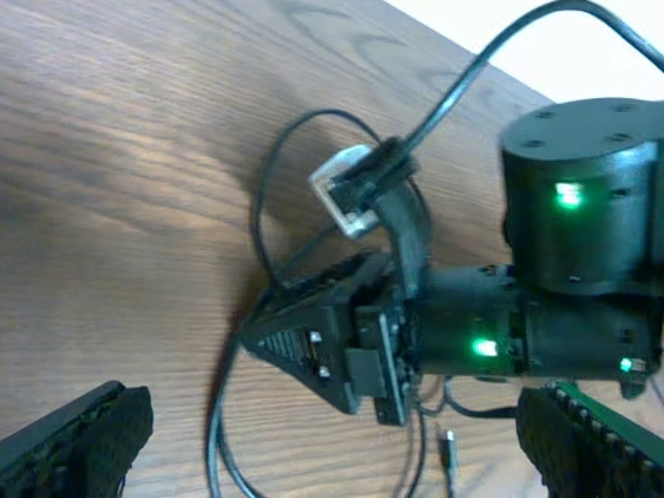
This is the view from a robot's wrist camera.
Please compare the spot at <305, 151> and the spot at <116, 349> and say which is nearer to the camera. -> Between the spot at <305, 151> and the spot at <116, 349>, the one closer to the camera is the spot at <116, 349>.
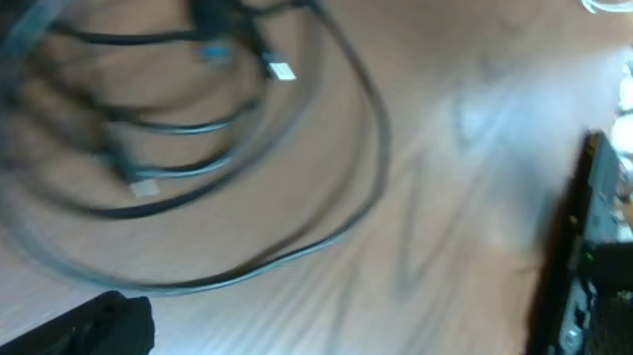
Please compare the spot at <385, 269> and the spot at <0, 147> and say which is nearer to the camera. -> Between the spot at <385, 269> and the spot at <0, 147>, the one closer to the camera is the spot at <0, 147>.
